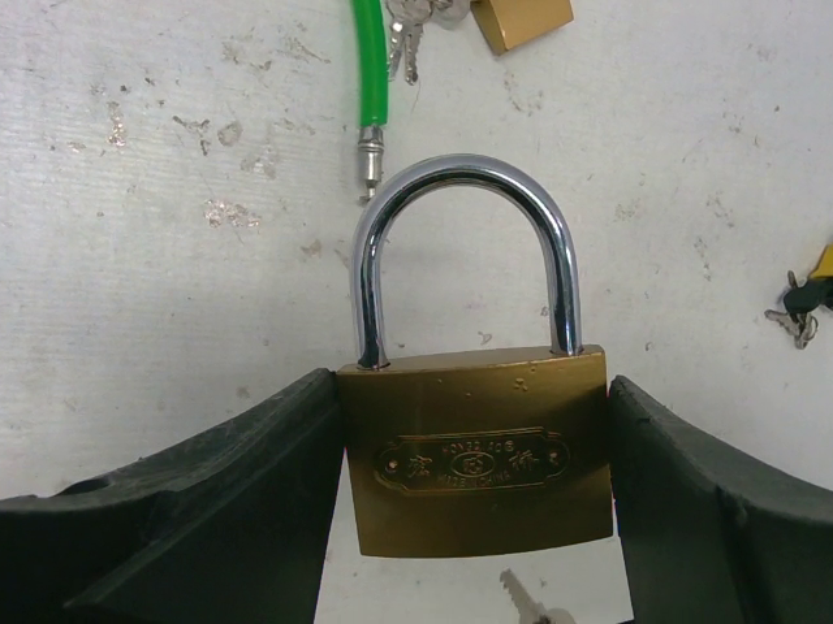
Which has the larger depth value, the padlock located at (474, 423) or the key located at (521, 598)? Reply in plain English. Comparing the key located at (521, 598) and the padlock located at (474, 423), the more distant object is the key.
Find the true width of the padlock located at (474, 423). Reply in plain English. The padlock located at (474, 423) measures 5.8 cm across.
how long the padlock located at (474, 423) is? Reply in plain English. The overall length of the padlock located at (474, 423) works out to 9.5 cm.
